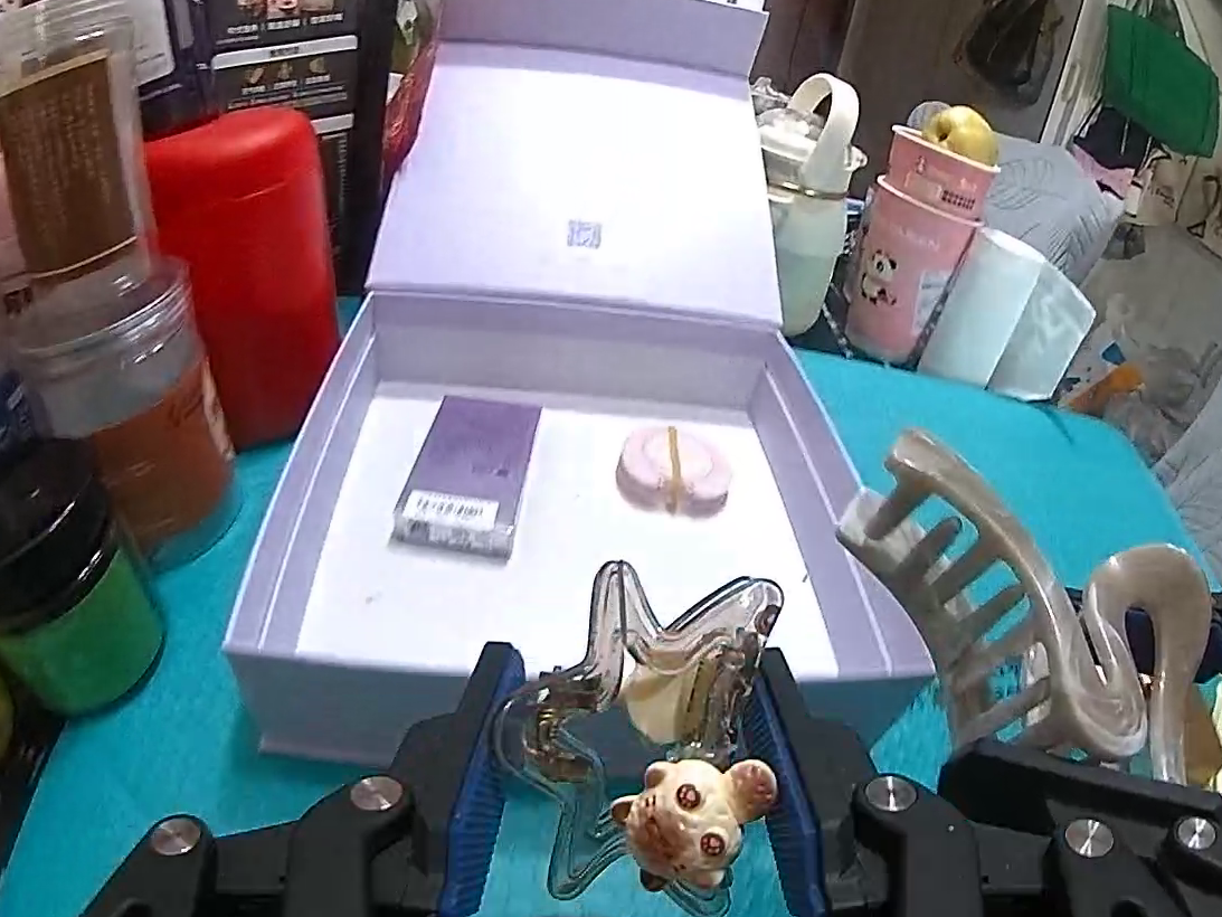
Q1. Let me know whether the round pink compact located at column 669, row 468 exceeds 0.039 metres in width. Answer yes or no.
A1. Yes.

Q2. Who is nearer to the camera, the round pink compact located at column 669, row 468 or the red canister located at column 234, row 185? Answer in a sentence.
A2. Of the two, the round pink compact located at column 669, row 468 and the red canister located at column 234, row 185, the one nearest the camera is the red canister.

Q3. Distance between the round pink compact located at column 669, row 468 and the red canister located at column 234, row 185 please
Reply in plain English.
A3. Straight-line distance, the round pink compact located at column 669, row 468 to the red canister located at column 234, row 185: 23.4 centimetres.

